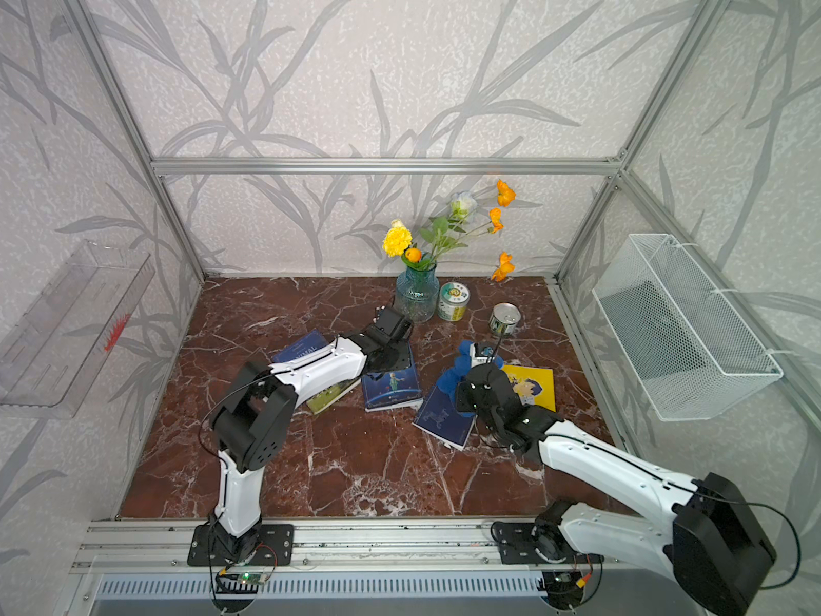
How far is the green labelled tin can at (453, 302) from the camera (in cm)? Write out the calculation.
Real size ≈ 11.9 cm
Edge pixels: (450, 322), (456, 282)
Apparent size = √((456 - 450)² + (322 - 282)²) = 40 px
Focal length ≈ 380 px
Depth = focal length × real size / apparent size = 380 × 11.9 / 40 = 113.0 cm
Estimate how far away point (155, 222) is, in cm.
102.4
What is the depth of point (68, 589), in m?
0.715
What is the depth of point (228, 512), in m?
0.603
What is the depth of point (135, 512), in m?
0.799
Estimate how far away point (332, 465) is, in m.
0.855
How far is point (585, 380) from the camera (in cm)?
100.2
